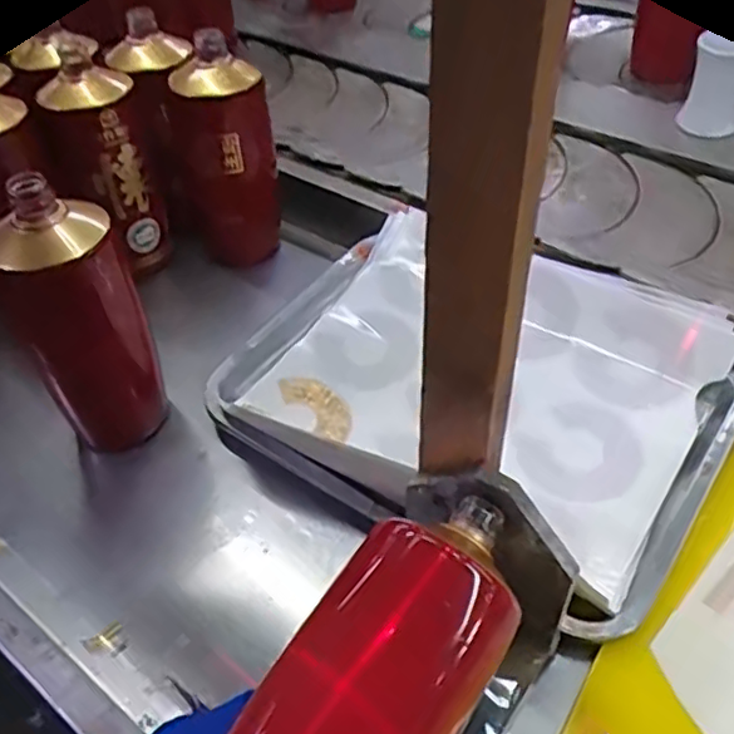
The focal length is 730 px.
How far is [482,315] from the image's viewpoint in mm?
300

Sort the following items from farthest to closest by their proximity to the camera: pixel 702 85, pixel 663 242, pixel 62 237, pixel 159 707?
pixel 702 85 → pixel 663 242 → pixel 62 237 → pixel 159 707

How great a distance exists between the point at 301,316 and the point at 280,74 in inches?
20.46

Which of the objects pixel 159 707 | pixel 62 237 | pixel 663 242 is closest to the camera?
pixel 159 707

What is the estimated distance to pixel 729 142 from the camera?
0.741 meters

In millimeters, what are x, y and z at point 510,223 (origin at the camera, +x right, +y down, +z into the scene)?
(53, -53, 267)

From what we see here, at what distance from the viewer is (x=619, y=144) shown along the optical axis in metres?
0.760

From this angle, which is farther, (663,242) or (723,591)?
(663,242)

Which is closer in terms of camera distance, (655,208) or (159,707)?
(159,707)

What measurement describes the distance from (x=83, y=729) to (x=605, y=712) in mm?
285

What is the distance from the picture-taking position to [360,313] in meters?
0.645

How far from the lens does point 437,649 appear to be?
1.037ft

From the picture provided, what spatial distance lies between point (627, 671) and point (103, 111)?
1.914 ft

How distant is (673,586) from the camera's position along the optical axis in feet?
1.437

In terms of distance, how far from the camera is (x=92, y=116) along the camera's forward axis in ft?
1.970

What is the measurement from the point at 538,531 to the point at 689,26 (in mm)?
678

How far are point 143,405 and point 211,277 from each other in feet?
0.524

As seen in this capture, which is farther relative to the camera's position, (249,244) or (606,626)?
(249,244)

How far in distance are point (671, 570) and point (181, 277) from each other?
51.7cm

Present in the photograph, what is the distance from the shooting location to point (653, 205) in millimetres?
690

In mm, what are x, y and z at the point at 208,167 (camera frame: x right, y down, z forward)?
(-143, -180, 655)

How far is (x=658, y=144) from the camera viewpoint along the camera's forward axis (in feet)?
2.465

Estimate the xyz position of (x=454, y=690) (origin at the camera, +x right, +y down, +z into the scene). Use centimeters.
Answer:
(3.8, 14.1, 31.6)
